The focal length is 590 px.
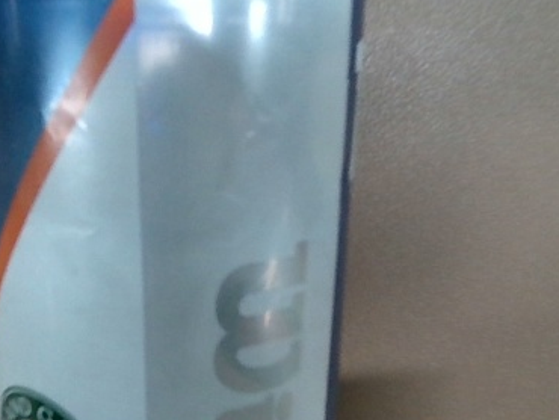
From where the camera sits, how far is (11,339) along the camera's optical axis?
9.6 cm

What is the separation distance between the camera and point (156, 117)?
87 millimetres

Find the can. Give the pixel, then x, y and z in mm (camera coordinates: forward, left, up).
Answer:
(168,227), at (90, 17, -3)

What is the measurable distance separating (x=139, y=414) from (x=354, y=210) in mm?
84

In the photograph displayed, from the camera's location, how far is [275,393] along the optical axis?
0.341ft

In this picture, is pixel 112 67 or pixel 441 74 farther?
pixel 441 74

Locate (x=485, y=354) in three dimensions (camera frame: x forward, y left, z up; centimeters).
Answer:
(17.0, -5.9, -4.1)

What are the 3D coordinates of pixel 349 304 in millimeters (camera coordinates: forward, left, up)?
(164, -19, -26)

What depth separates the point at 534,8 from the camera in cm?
15.1

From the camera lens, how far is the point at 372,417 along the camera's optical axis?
17.2cm

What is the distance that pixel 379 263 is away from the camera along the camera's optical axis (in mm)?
162

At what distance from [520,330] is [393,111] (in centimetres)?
7.2

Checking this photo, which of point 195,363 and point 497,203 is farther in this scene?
point 497,203

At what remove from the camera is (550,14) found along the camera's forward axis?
0.498 ft

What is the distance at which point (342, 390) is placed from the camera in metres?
0.169

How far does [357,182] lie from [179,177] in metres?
0.076
